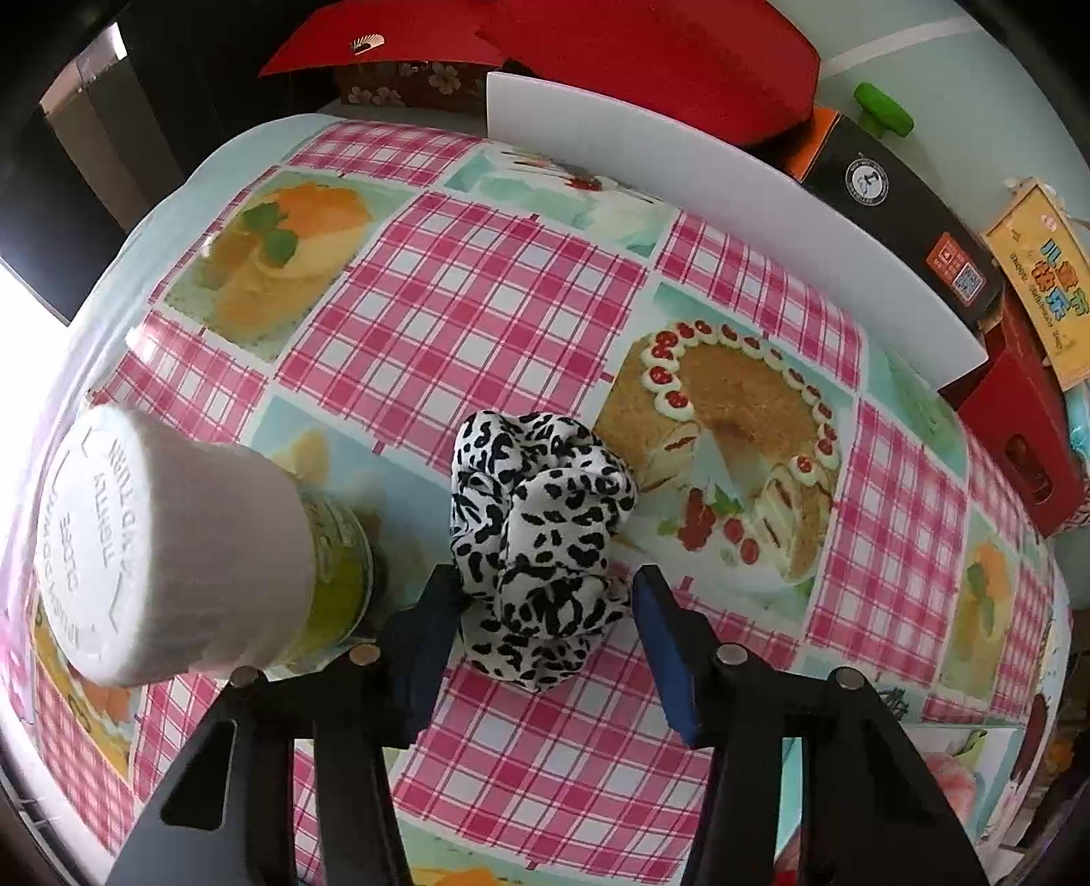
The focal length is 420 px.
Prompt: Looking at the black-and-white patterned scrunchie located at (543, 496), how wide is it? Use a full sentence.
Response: The span of the black-and-white patterned scrunchie located at (543, 496) from edge to edge is 4.2 centimetres.

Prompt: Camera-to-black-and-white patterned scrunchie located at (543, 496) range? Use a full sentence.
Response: The black-and-white patterned scrunchie located at (543, 496) is at a depth of 10.9 centimetres.

